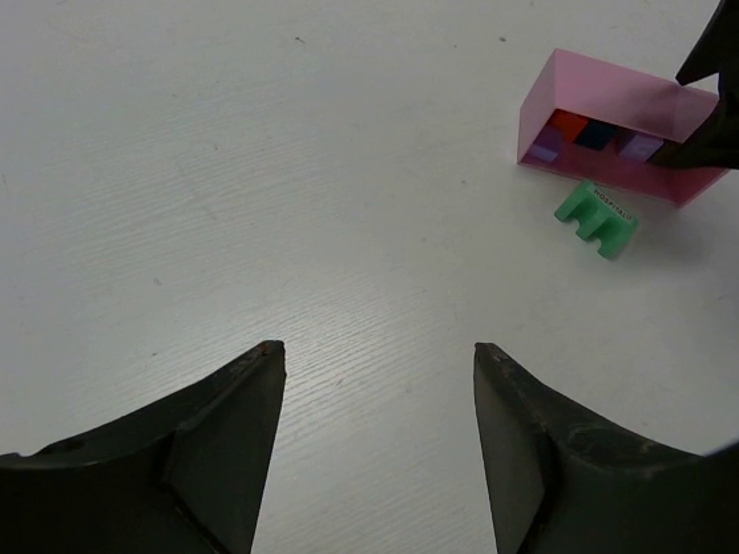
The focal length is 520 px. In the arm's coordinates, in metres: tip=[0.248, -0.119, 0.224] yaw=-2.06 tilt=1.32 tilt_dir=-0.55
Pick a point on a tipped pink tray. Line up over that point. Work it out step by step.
Tipped pink tray: pixel (618, 97)
Going straight down, the gripper lands at: (311, 452)
Gap right in the picture ~ 0.222 m
Gap up in the picture ~ 0.276 m
Picture right, in the arm's axes = (cos(yaw), sin(yaw)) = (cos(-2.06), sin(-2.06)) = (-0.470, -0.883)
Picture up, in the arm's axes = (-sin(yaw), cos(yaw)) = (0.883, -0.470)
Move = gap right * picture right + gap up * picture up = 0.222 * (-0.470, -0.883) + 0.276 * (0.883, -0.470) = (0.139, -0.326) m
Goal = tip + move = (0.248, -0.119) + (0.139, -0.326) = (0.387, -0.445) m
Distance to move = sqrt(0.139**2 + (-0.326)**2) = 0.354 m
Lined up before the move (within 0.02 m)? 0.354 >= 0.02, so no
